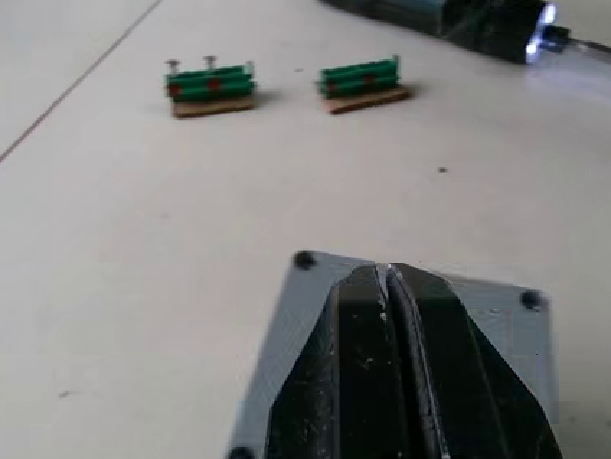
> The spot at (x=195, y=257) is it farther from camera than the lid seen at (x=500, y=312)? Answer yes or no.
Yes
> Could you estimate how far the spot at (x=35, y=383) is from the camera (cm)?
20.5 centimetres
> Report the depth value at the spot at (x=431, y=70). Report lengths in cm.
34.4 centimetres
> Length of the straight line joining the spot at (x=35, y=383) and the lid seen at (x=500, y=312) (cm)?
16.2 centimetres
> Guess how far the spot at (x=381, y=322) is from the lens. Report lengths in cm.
7.2 centimetres
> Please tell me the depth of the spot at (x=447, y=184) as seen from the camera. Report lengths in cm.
27.5 centimetres
